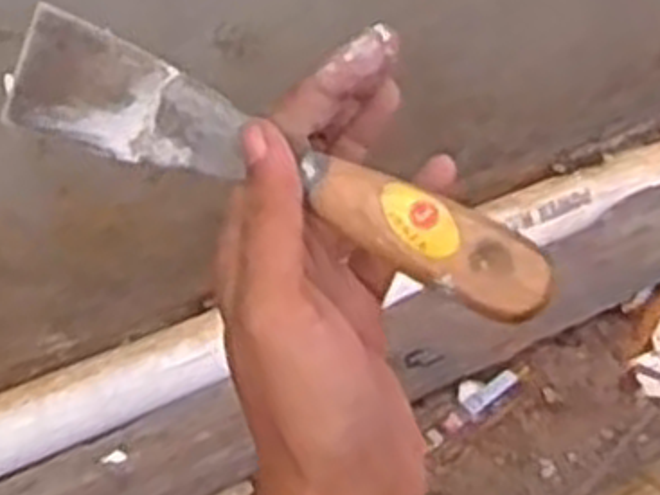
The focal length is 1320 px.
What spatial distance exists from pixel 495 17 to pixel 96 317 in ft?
0.96

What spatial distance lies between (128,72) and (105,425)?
0.44 metres

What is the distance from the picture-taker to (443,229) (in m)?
0.39

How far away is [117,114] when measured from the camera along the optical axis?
0.40m

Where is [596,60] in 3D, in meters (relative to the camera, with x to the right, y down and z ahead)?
(0.162, -0.114, 0.829)

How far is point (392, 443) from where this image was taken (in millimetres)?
384

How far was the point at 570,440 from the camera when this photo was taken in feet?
2.88

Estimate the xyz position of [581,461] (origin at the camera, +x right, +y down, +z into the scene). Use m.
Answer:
(0.163, 0.139, 0.874)

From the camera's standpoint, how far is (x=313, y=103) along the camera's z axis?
0.39 metres

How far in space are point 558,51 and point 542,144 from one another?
7.7 cm

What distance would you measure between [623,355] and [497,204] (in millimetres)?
134

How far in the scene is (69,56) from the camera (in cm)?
39.3

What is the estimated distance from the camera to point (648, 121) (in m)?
0.92

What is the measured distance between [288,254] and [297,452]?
5.5 cm

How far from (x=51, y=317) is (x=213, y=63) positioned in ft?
0.69

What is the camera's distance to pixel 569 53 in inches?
31.88

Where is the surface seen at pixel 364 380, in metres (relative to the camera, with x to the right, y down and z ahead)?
(0.009, 0.037, 0.373)

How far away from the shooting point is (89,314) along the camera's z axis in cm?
79.1
